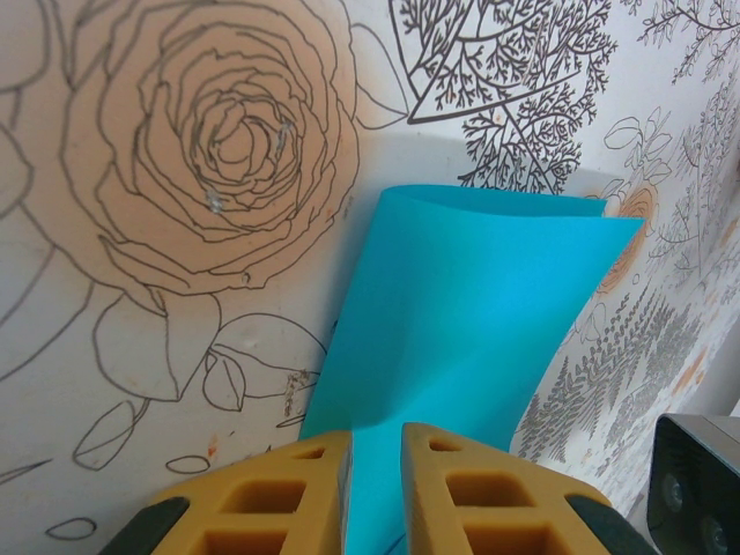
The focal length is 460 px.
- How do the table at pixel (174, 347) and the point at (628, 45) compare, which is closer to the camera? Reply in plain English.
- The table at pixel (174, 347) is nearer.
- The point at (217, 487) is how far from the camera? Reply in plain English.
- It's about 0.067 m away.
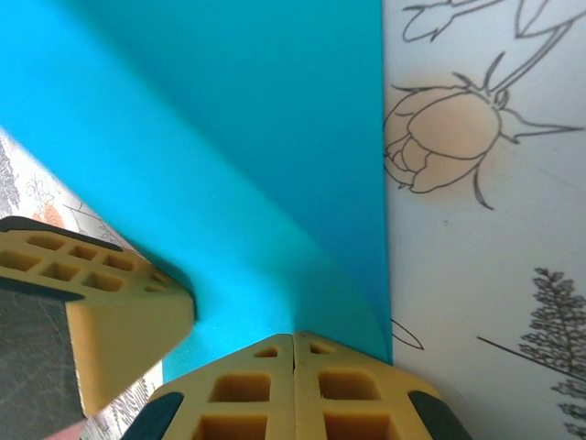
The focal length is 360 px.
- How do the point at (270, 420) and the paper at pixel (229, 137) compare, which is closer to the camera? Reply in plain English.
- The point at (270, 420) is nearer.
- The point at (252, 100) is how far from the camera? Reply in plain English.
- It's about 0.079 m away.
